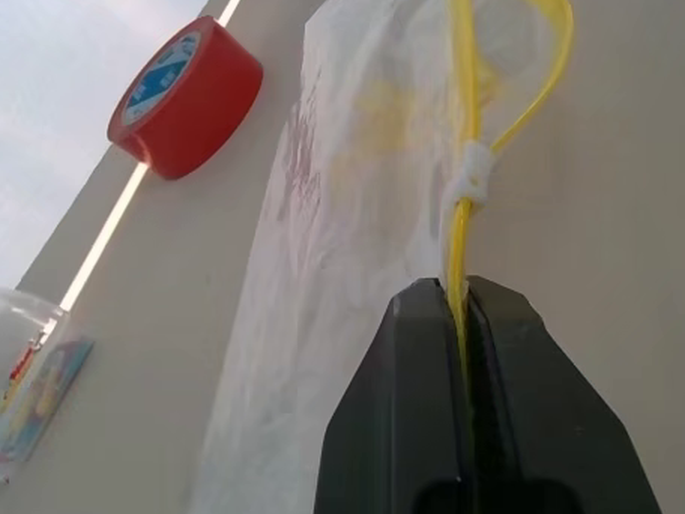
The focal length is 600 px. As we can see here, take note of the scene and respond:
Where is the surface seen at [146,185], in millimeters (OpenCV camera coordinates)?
(-140, -51, 438)

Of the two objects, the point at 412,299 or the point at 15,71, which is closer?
the point at 412,299

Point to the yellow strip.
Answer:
(564, 32)

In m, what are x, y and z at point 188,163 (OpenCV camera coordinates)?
(-0.098, -0.060, 0.390)

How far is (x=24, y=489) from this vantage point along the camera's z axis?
0.310 metres

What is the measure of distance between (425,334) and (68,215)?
513 mm

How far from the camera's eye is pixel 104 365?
32.7 centimetres

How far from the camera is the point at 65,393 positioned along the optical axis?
1.115 feet

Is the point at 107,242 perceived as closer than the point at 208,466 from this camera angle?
No

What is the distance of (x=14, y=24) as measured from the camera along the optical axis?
646 mm

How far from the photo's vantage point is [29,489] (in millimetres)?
308

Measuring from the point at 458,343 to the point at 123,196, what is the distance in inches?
16.55

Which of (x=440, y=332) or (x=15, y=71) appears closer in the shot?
(x=440, y=332)

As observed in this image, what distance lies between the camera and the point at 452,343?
7.4cm

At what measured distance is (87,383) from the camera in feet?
1.080

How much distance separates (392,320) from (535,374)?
0.064ft

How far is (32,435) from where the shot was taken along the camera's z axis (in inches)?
12.96

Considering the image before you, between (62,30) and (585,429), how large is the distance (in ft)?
2.438
